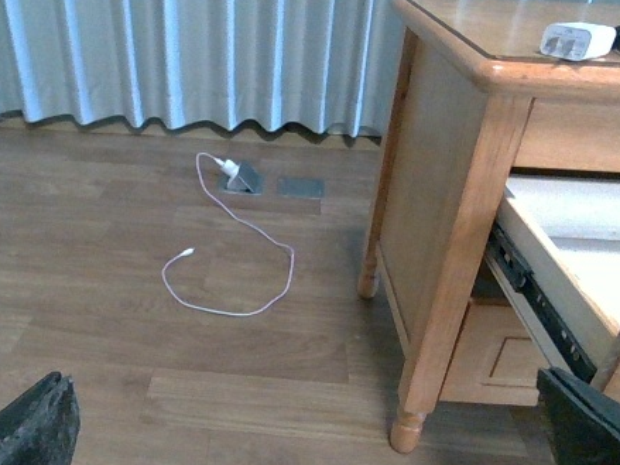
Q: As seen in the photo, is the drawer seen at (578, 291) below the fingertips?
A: No.
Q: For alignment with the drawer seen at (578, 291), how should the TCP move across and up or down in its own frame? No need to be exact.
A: You'd move 24 centimeters to the right and 14 centimeters down.
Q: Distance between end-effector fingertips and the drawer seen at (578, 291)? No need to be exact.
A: About 39 centimeters from the drawer seen at (578, 291).
